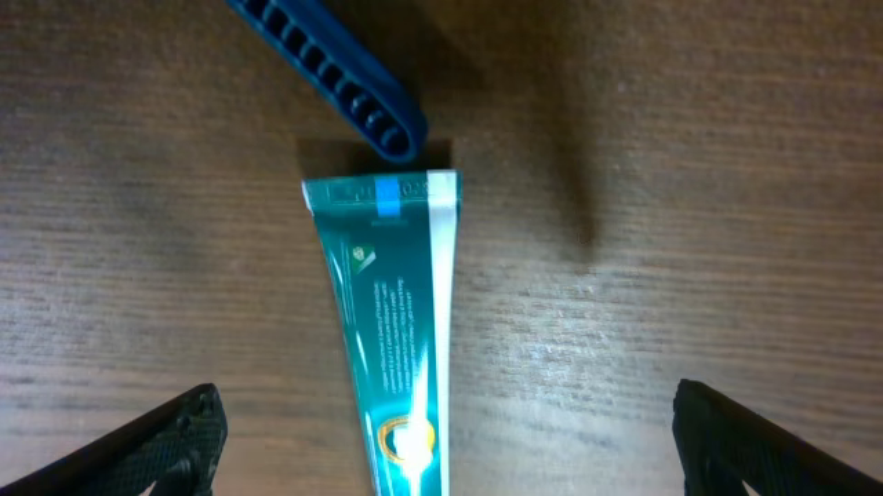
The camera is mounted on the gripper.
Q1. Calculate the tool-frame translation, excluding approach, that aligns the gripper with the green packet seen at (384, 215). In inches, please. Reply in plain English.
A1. It's 0.5 inches left and 1.4 inches up.

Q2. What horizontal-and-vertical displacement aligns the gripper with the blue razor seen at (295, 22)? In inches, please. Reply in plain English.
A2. I'd say 1.0 inches left and 2.9 inches up.

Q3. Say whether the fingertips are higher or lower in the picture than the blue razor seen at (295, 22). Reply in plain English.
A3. The fingertips are lower in the picture.

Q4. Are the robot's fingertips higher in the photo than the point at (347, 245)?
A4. No.

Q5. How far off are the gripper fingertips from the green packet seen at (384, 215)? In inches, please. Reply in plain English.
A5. Something like 1.7 inches.

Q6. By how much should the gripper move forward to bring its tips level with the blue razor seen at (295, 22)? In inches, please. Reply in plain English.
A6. Approximately 0.8 inches.

